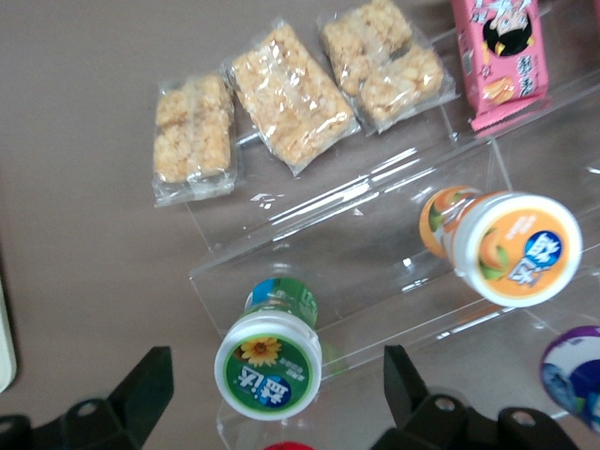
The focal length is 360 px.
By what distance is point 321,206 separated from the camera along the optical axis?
335 millimetres

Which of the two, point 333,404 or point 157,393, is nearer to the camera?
point 157,393

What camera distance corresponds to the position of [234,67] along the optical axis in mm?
302

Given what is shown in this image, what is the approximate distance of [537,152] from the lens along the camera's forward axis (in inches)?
12.78

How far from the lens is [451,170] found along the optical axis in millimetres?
325

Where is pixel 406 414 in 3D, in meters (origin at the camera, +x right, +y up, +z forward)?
(0.031, -0.057, 0.108)

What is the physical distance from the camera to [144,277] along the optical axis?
35.3 cm

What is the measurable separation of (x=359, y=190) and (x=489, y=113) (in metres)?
0.120

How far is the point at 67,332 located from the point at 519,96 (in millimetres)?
459

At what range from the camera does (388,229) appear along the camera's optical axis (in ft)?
1.104

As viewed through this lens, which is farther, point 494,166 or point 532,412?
point 494,166

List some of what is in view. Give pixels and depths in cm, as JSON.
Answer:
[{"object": "orange-lidded canister", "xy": [511, 248], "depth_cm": 16.8}, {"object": "sunflower", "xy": [268, 360], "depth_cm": 18.2}]

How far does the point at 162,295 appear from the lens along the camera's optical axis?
0.355 meters

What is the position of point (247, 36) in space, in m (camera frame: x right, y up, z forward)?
(-0.050, 0.167, 0.316)

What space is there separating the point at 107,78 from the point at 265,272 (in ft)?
0.753

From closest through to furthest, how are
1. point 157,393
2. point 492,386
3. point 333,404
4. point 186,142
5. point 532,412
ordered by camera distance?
1. point 532,412
2. point 157,393
3. point 186,142
4. point 492,386
5. point 333,404

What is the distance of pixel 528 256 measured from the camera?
0.169 metres

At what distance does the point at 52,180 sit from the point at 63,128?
0.165 ft
